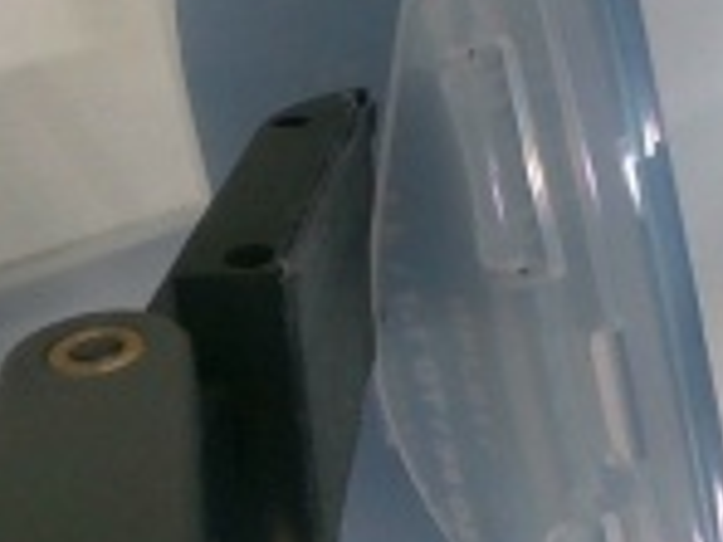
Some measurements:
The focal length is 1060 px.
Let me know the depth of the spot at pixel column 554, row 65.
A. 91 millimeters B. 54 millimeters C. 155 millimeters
A.
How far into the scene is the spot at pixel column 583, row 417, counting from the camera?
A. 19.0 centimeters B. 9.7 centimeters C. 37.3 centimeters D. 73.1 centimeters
B.
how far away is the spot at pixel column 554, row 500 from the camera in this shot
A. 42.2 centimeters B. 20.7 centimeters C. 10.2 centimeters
C.
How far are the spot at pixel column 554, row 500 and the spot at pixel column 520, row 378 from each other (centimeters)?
1.2 centimeters
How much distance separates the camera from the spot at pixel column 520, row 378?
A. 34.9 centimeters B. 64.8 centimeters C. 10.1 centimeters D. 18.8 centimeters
C.
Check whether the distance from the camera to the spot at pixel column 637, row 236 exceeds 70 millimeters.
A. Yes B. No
A.
